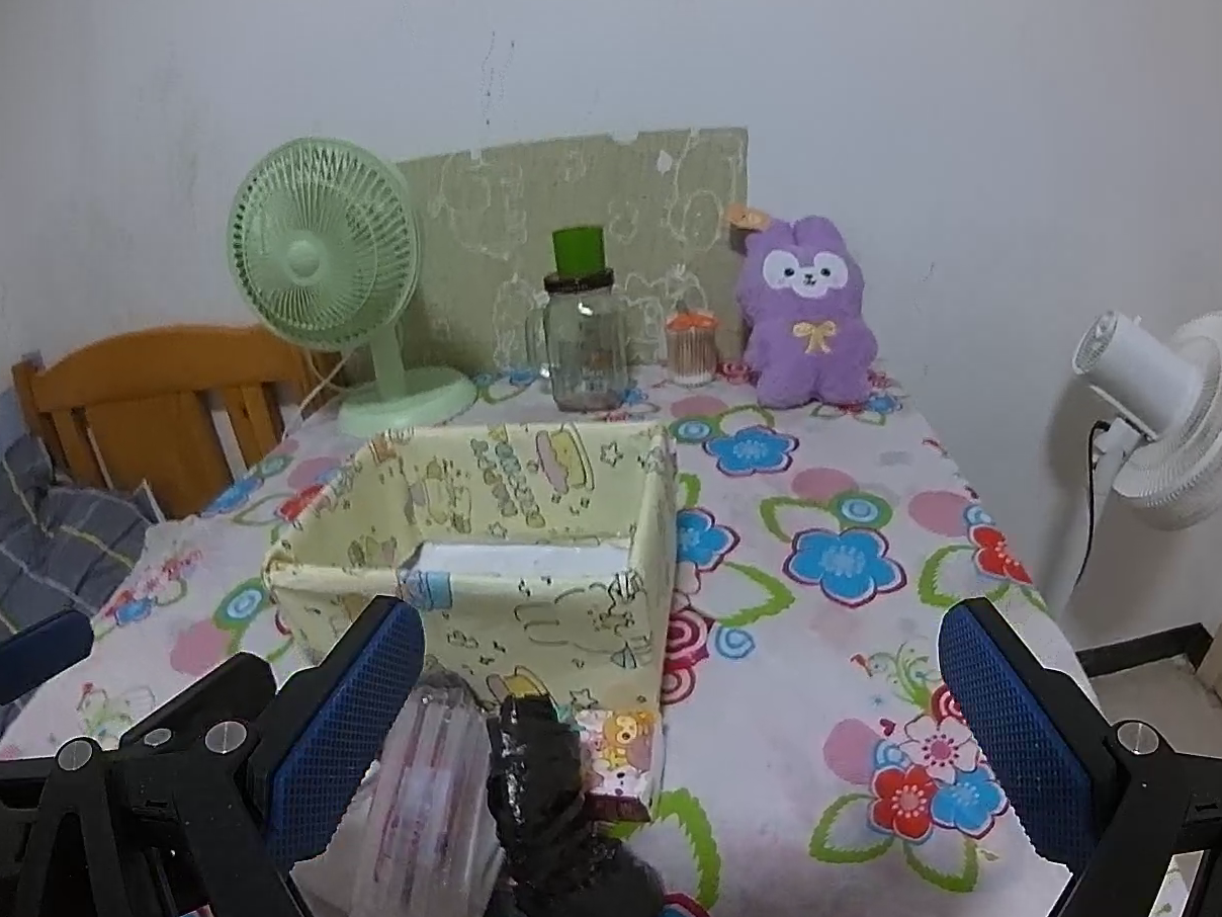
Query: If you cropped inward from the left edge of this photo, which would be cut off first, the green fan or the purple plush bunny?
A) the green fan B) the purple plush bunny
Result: A)
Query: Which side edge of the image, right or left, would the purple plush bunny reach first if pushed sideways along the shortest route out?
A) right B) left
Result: A)
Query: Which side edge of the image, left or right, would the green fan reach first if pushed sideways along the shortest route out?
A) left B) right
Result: A)
